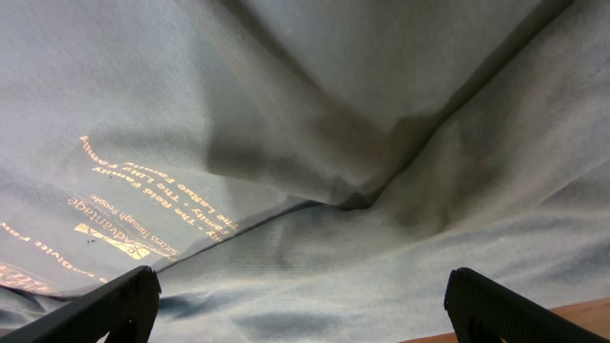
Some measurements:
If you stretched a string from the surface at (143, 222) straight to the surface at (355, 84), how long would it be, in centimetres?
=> Approximately 13.5 centimetres.
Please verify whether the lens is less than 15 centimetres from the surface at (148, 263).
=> No.
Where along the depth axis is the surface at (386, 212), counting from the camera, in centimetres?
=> Approximately 10.7 centimetres.
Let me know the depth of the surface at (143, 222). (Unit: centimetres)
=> Approximately 16.8 centimetres.
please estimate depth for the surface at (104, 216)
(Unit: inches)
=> Approximately 6.7 inches.
